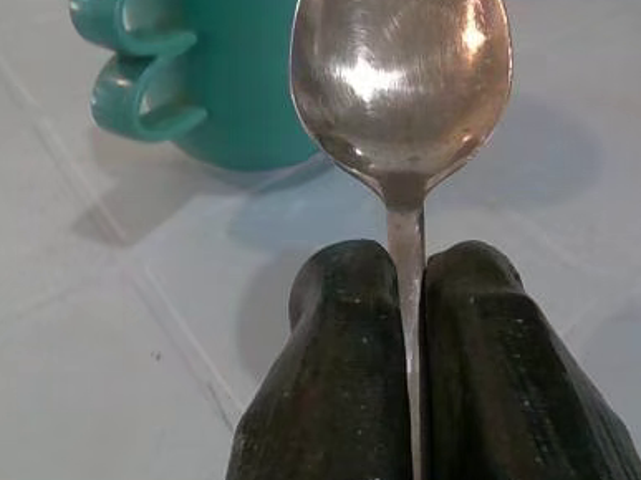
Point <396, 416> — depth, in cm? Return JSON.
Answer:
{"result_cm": 6.4}
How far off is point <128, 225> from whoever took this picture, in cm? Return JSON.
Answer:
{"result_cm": 21.0}
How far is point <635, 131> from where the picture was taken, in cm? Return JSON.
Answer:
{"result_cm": 25.3}
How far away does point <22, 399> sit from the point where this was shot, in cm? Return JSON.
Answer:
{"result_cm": 16.0}
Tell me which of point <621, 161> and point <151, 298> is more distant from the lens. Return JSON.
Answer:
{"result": "point <621, 161>"}
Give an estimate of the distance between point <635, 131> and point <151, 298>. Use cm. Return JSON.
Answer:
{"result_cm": 19.0}
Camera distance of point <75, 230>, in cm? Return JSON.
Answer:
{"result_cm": 20.8}
